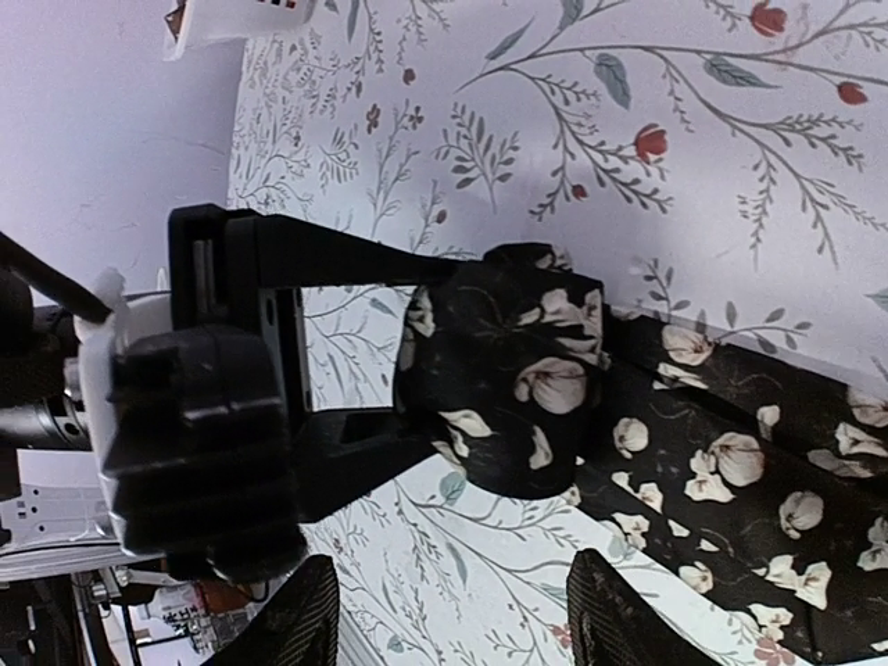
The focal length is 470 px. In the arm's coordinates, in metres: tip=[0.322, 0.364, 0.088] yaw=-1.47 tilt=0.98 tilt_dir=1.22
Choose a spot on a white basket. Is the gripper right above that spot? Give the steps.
White basket: at (211, 21)
Going straight down, the gripper lands at: (620, 489)
Gap right in the image ≈ -0.254 m
Gap up in the image ≈ 0.270 m
Image right, in the arm's axes = (cos(yaw), sin(yaw)) = (cos(-1.47), sin(-1.47)) = (0.101, -0.995)
Image up, in the arm's axes = (-sin(yaw), cos(yaw)) = (0.995, 0.101)
Move = gap right · image right + gap up · image up = -0.254 · (0.101, -0.995) + 0.270 · (0.995, 0.101) = (0.243, 0.280) m
Target = tip + move = (0.322, 0.364) + (0.243, 0.280) = (0.565, 0.644) m
Length of the move = √(0.243² + 0.280²) = 0.371 m
Lined up (within 0.02 m)? 0.371 ≥ 0.02, so no
